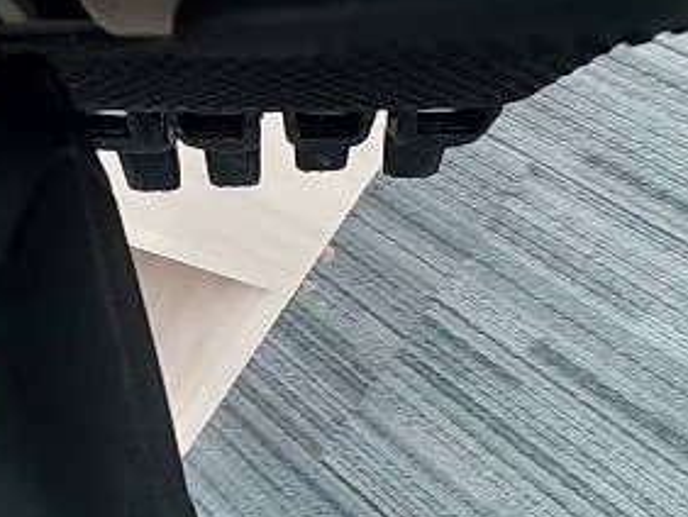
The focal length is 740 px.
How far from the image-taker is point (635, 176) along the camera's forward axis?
2.019 ft

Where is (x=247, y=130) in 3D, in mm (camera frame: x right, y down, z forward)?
(-15, -19, 111)

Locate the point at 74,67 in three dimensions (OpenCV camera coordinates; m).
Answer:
(-0.024, -0.017, 0.066)

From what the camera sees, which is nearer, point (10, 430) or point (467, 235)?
point (10, 430)

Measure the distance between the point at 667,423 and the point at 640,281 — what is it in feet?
0.36

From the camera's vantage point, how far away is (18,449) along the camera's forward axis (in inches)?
2.15

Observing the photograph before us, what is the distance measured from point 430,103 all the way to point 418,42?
2.0cm

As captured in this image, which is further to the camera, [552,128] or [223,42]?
[552,128]

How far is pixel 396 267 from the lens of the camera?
681mm

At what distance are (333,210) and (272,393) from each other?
0.609ft

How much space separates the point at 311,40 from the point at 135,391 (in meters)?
0.04

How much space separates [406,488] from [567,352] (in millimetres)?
179

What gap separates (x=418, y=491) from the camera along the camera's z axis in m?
0.63

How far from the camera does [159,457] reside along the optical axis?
0.232 feet

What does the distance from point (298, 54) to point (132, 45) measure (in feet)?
0.05

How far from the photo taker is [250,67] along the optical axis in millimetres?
71

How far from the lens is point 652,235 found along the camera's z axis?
60.2 centimetres

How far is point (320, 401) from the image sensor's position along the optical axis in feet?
2.24

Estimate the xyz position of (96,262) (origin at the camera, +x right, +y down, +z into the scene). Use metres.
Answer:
(-0.021, 0.000, 0.062)

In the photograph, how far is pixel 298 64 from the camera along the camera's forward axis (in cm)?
7.2
